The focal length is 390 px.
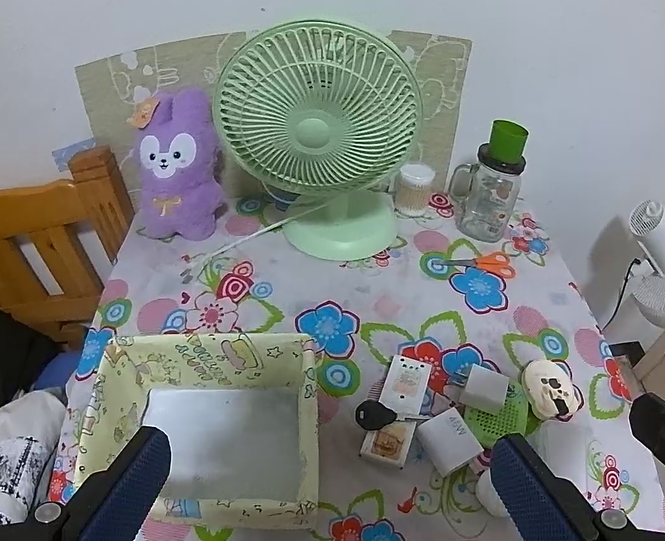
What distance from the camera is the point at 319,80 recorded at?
1.094ft

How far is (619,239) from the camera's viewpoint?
31.79 inches

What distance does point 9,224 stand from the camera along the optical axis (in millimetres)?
567

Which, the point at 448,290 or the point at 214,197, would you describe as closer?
the point at 448,290

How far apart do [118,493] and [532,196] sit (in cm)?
81.7

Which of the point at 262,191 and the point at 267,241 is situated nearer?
the point at 267,241

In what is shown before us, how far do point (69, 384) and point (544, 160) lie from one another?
3.336 feet

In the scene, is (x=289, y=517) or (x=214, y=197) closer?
(x=289, y=517)

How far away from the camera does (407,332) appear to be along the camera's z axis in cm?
46.3

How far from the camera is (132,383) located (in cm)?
34.7

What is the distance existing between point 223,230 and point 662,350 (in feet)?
5.025

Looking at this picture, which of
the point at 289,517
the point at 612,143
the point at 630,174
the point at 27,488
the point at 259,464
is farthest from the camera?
the point at 630,174

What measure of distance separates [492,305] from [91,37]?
70.1 centimetres

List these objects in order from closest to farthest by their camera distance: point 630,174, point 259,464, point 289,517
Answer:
1. point 289,517
2. point 259,464
3. point 630,174

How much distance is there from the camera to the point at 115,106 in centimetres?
51.5

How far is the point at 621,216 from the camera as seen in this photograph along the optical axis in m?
0.756

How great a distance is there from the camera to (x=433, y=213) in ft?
2.095

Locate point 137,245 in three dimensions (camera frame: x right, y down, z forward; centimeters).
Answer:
(-31.3, -4.8, 57.8)

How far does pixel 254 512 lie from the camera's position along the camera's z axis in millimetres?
229

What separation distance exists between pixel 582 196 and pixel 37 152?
3.533ft

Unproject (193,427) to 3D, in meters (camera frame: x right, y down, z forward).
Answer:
(-0.144, 0.158, 0.361)

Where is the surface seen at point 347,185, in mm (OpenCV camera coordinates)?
(18, -99, 450)

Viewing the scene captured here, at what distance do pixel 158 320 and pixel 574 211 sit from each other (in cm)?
83.4
